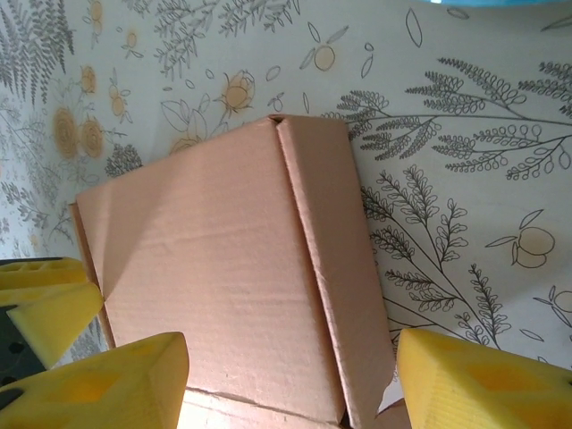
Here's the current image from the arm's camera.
The box seen at 231,243 is located 4.6 cm from the end effector's fingertips.
